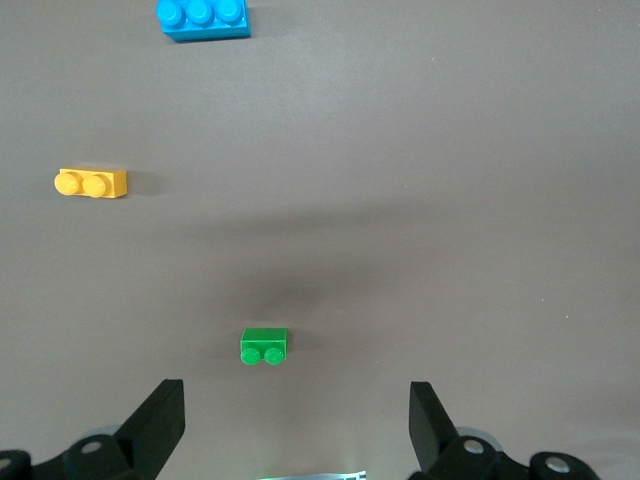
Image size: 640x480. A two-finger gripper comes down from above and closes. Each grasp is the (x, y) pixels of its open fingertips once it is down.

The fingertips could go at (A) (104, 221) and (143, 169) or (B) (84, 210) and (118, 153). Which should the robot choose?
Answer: B

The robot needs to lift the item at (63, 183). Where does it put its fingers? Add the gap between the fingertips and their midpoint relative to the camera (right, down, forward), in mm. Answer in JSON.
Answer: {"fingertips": [[92, 161], [94, 201]], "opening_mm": 49, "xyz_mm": [-284, -77, 476]}

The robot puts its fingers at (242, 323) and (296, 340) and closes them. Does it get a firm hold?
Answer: No

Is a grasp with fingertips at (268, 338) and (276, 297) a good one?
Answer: No

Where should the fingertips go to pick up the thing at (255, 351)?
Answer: [[265, 320], [266, 368]]

